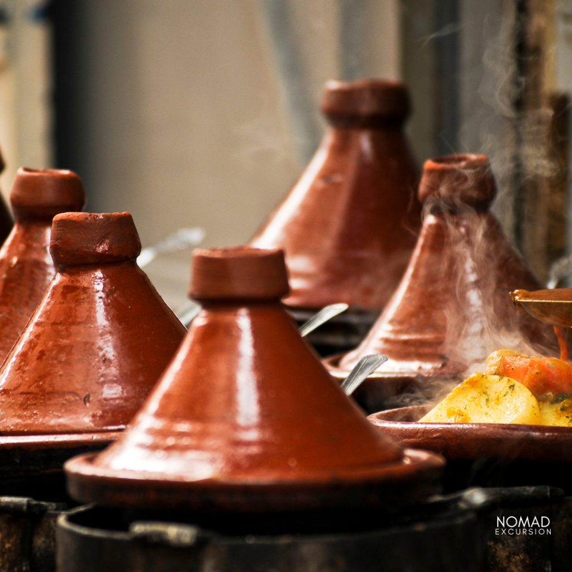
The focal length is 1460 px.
> real length of the cooked potato slice located at x=487, y=403?
100 mm.
> I'd like to know which is nearer the camera: the tagine base dish located at x=260, y=493 or the cooked potato slice located at x=487, y=403.
The tagine base dish.
> Give an estimate of the overall length of the tagine lid knob located at x=238, y=274.
65 mm.
> How much does the tagine base dish located at x=260, y=493 measure along its longest side?
237 mm.
